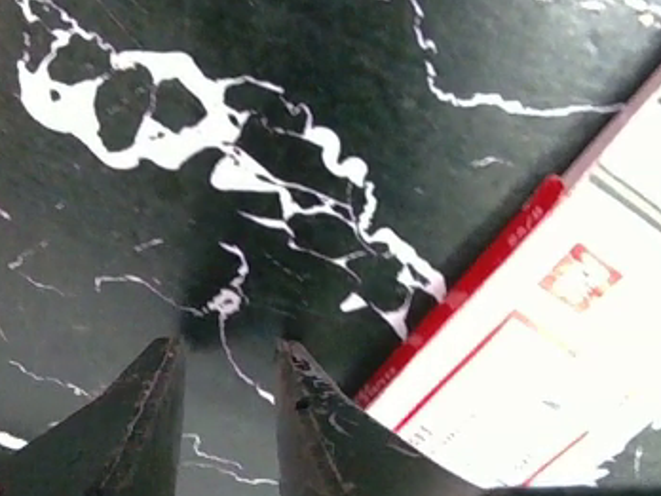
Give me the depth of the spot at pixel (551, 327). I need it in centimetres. 13.1 cm.
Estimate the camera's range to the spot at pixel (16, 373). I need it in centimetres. 16.2 cm.
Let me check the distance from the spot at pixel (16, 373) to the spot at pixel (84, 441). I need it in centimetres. 8.7 cm.
